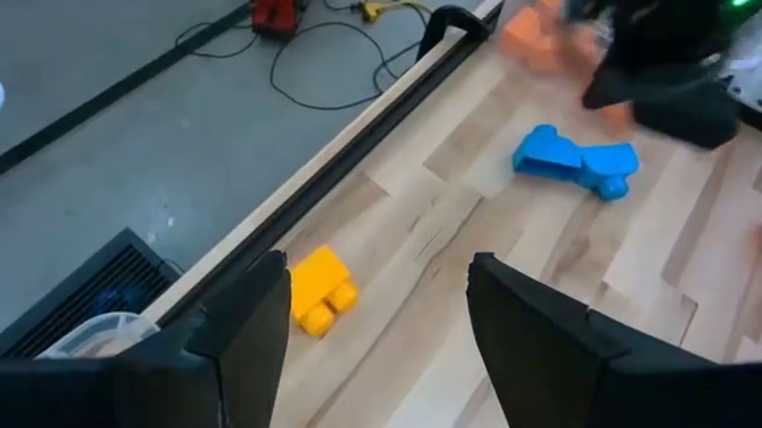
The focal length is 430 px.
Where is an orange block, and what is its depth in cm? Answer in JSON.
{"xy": [521, 31], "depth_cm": 52.4}
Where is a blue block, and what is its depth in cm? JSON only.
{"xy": [598, 166], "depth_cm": 46.2}
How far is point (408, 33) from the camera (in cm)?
177.4
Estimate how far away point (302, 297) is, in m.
0.377
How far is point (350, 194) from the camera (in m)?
0.463
